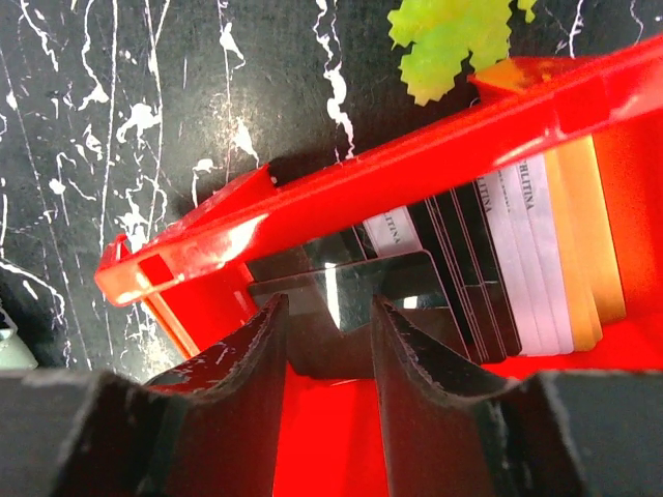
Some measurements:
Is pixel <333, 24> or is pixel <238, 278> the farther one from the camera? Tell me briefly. Farther: pixel <238, 278>
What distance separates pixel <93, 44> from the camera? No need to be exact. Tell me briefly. That's 15 centimeters.
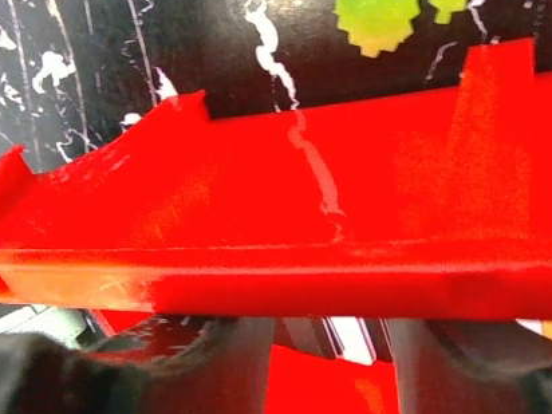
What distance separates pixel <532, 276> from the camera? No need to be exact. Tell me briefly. That's 7 centimeters.
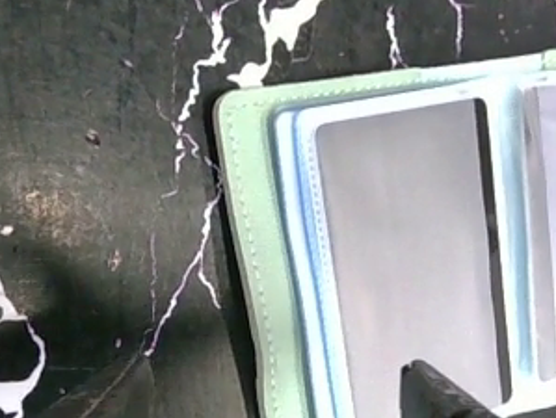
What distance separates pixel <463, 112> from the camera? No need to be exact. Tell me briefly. That's 19 centimeters.
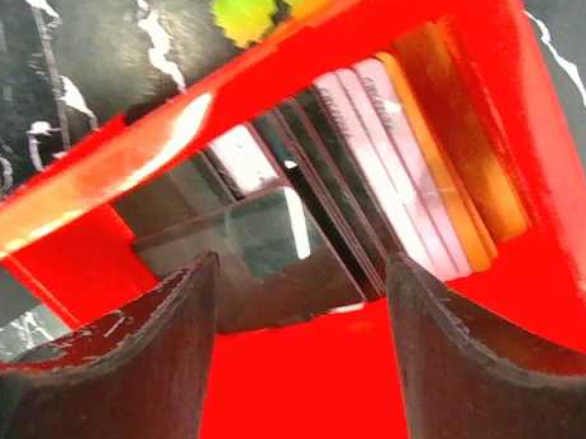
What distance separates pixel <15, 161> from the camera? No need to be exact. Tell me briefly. That's 20 centimeters.
